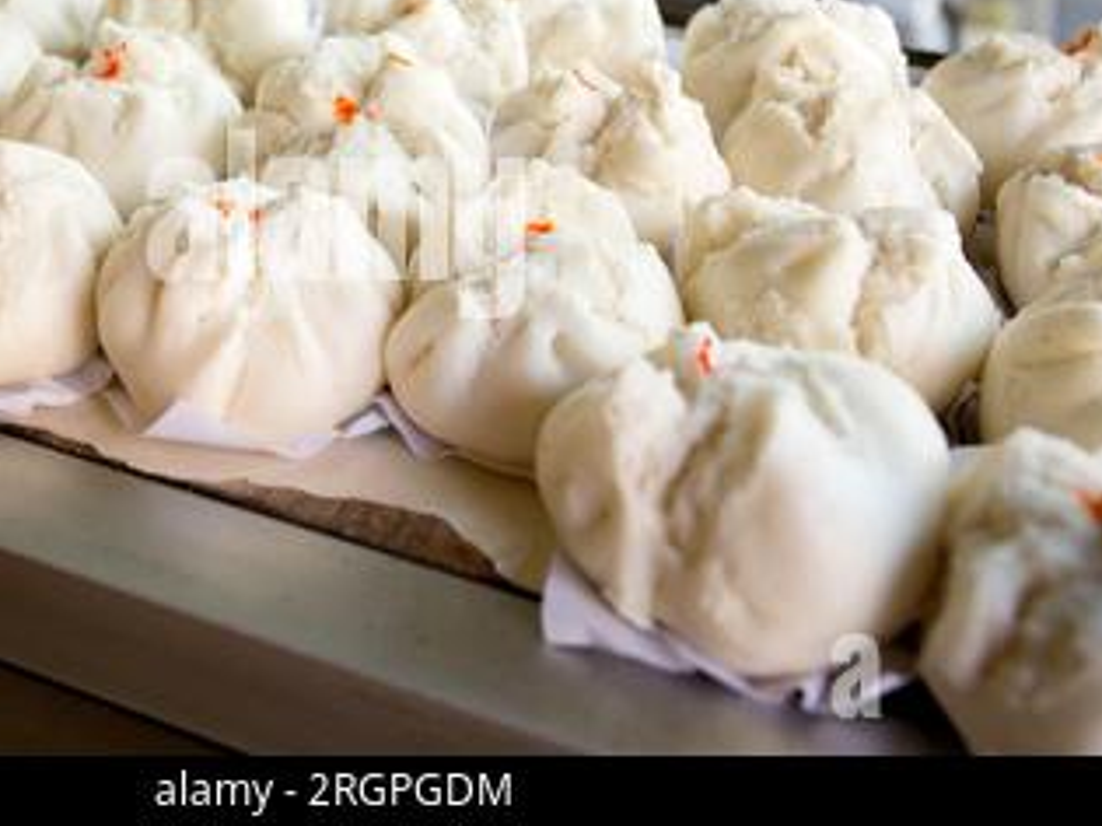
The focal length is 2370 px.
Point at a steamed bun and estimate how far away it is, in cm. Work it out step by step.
Location: (750, 498)
Endpoints: (537, 456), (935, 537)
Apparent size = sqrt((935 - 537)^2 + (537 - 456)^2) = 406 px
Physical size ≈ 8.2 cm
Distance = focal length * physical size / apparent size = 2370 * 8.2 / 406 = 47.9 cm
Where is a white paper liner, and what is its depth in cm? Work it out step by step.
Location: (676, 656)
Endpoints: (544, 607), (893, 691)
Apparent size = sqrt((893 - 544)^2 + (691 - 607)^2) = 359 px
Physical size ≈ 7.4 cm
Distance = focal length * physical size / apparent size = 2370 * 7.4 / 359 = 48.9 cm
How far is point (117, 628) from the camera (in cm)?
51.8
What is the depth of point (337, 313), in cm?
54.8
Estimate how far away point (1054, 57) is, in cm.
62.6
